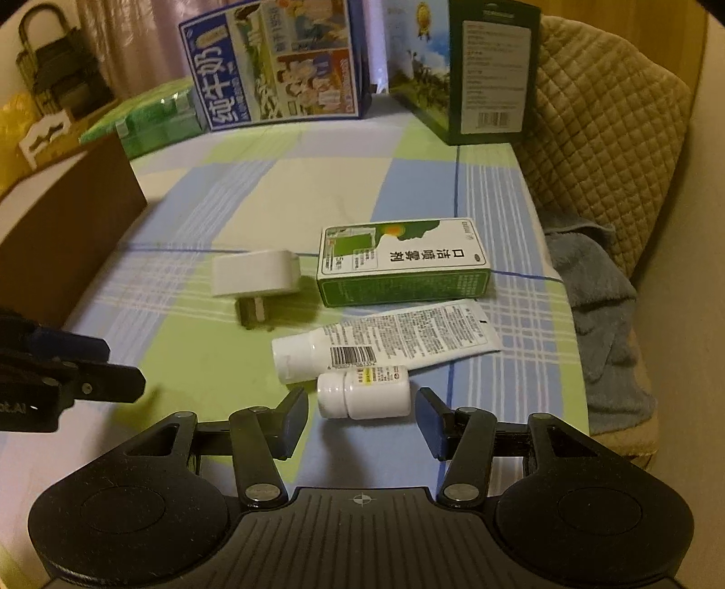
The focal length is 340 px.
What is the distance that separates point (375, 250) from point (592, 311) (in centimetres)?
46.9

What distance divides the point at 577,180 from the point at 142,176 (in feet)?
2.54

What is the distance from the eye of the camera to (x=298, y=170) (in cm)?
37.0

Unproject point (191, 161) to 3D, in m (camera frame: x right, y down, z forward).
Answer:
(-0.264, -0.233, 0.435)

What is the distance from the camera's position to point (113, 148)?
28.3 centimetres

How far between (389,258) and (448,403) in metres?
0.10

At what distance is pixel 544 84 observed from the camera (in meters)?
0.40

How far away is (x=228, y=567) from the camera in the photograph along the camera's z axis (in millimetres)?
37

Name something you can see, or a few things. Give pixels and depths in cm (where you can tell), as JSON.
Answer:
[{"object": "green-and-white spray box", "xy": [401, 263], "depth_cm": 21.8}, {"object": "quilted chair", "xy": [602, 136], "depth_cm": 43.5}, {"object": "white tube", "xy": [384, 342], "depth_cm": 20.1}, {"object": "brown cardboard box", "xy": [59, 244]}, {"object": "small white pill bottle", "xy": [362, 393], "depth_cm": 16.8}, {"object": "white plug adapter", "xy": [256, 274], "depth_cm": 20.5}]

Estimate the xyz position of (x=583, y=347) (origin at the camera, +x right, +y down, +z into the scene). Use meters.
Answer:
(0.371, 0.058, 0.484)

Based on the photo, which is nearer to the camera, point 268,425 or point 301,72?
point 268,425

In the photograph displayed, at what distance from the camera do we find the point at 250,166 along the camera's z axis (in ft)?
1.29

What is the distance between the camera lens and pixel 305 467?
16.9 cm

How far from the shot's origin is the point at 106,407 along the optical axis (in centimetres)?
19.5

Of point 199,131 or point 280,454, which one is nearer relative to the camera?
point 280,454

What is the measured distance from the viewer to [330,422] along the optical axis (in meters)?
0.18

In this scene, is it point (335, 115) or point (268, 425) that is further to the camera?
point (335, 115)

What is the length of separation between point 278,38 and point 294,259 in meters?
0.39
